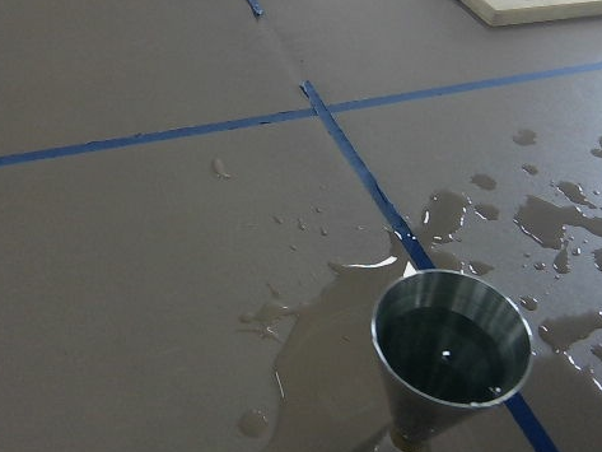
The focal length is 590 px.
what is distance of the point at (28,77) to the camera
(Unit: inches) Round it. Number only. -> 18
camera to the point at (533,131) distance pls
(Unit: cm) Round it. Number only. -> 44
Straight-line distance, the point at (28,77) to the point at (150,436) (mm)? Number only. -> 310
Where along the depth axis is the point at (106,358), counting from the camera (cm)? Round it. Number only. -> 29
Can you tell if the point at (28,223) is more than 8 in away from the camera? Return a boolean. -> true
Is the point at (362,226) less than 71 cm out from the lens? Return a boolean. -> true
